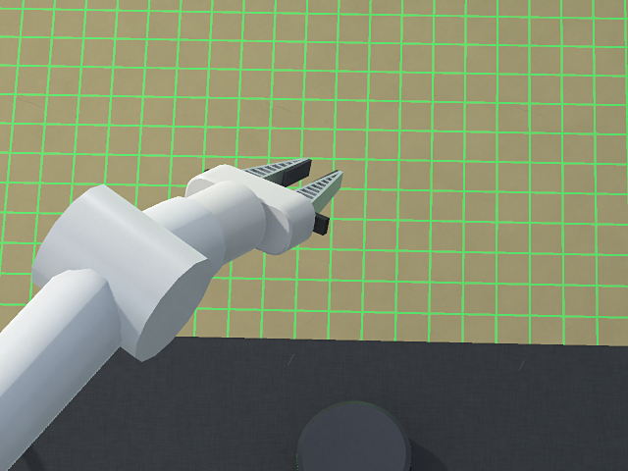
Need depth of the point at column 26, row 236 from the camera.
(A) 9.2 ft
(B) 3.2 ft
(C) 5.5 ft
A
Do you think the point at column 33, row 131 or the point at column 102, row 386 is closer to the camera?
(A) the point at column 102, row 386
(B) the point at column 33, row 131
A
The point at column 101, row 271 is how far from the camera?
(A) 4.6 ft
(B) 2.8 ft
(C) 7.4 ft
A
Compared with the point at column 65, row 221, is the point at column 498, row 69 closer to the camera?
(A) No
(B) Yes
A
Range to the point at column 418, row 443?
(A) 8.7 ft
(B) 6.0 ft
B
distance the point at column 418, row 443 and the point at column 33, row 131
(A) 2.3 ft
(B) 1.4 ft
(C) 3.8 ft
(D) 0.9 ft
C
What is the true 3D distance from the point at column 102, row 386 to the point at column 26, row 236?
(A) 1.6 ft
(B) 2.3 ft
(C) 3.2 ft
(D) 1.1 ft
C
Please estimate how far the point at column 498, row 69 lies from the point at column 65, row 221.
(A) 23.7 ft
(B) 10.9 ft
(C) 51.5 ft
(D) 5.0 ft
D
